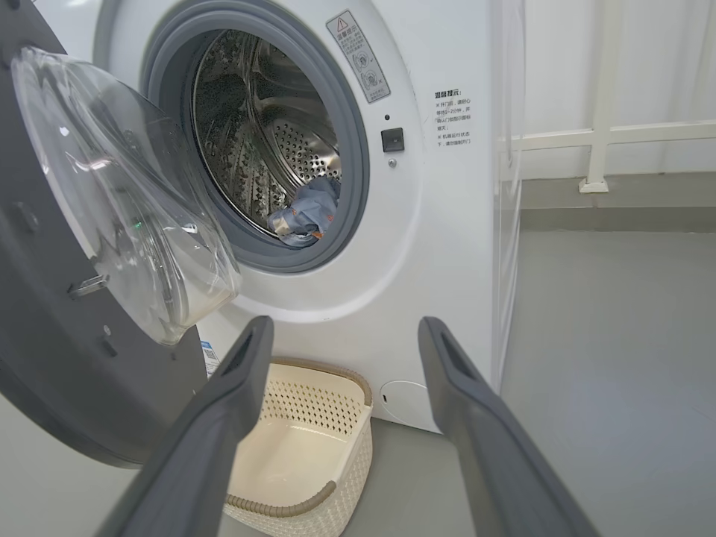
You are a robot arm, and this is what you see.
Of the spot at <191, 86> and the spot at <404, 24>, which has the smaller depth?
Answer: The spot at <404, 24>.
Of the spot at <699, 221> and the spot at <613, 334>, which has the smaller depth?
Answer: The spot at <613, 334>.
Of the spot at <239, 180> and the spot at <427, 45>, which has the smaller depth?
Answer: The spot at <427, 45>.
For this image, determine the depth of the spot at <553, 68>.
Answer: Roughly 962 mm.
